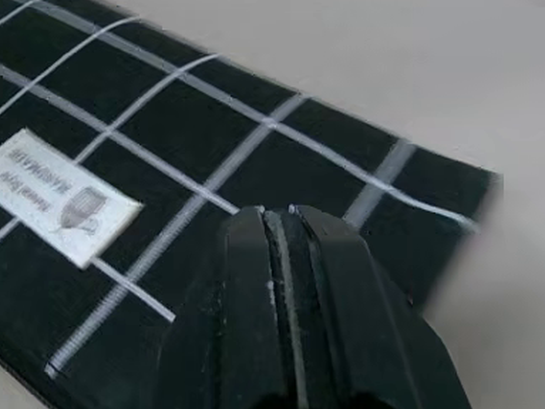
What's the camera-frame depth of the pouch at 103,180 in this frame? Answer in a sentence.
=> Measured from the camera, the pouch at 103,180 is 0.174 m away.
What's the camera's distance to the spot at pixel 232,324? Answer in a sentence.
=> The spot at pixel 232,324 sits 0.063 m from the camera.
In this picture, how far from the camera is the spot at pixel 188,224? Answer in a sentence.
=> The camera is separated from the spot at pixel 188,224 by 0.167 m.
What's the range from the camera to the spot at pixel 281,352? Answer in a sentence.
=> Relative to the camera, the spot at pixel 281,352 sits at a depth of 0.061 m.
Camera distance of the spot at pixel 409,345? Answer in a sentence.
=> In camera coordinates, the spot at pixel 409,345 has a depth of 0.065 m.
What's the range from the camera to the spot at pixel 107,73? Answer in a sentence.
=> The spot at pixel 107,73 is at a depth of 0.202 m.
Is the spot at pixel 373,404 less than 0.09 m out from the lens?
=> Yes.
